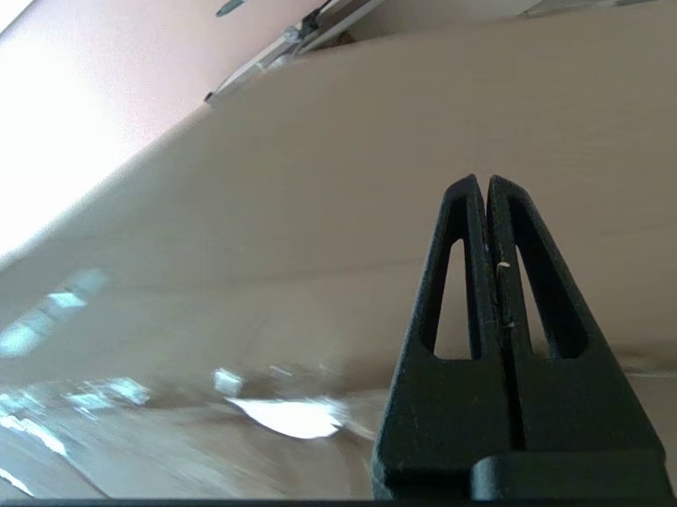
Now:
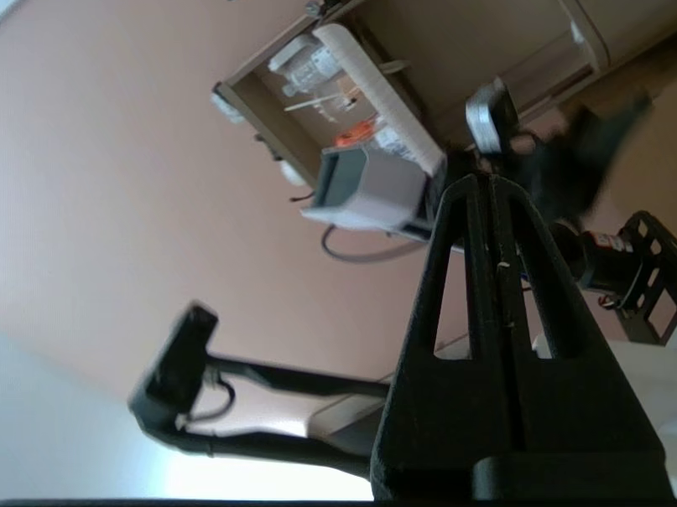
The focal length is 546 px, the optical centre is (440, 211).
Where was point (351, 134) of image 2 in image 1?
hidden
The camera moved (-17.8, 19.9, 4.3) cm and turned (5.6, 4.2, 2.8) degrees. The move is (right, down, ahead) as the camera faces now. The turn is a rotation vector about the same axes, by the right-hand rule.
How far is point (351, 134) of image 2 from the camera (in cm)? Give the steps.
Same point in image 1: hidden, so can't triangulate
Estimated depth ≈ 147.4 cm
